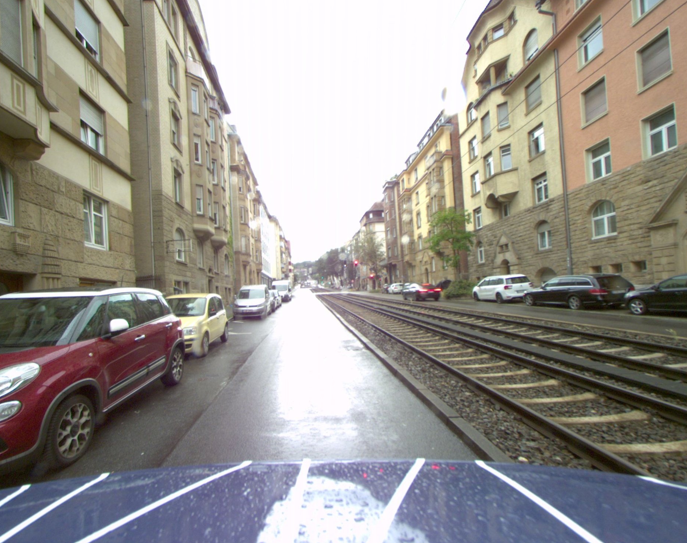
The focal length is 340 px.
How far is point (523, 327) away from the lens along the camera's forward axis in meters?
11.3

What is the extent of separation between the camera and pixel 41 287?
7.77 metres

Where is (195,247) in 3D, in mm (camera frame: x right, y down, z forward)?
(-9312, -1480, 20092)

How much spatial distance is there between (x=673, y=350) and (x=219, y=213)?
79.2 ft

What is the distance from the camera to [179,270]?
17.2 metres

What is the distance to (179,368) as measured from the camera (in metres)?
5.47

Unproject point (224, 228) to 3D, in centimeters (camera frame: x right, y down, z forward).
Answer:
(-919, -320, 2488)

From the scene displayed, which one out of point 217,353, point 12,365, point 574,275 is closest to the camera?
point 12,365

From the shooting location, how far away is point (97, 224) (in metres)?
11.1

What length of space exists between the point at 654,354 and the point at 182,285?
59.7 feet

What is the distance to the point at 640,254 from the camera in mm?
18084

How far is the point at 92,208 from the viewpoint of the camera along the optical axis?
1105 centimetres

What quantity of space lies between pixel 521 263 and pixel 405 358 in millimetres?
22448

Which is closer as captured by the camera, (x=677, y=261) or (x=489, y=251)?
(x=677, y=261)

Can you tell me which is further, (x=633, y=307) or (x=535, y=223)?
(x=535, y=223)

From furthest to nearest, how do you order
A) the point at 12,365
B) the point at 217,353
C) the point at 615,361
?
the point at 217,353, the point at 615,361, the point at 12,365

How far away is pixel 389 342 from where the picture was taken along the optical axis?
9.89m

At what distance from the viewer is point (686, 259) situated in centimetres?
1611

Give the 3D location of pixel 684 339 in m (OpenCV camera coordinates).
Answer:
(7.82, 1.63, 8.72)

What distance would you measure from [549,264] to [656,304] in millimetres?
12325

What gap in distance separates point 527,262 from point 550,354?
2055 cm

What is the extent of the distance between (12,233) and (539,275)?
28049mm

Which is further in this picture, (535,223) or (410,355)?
(535,223)
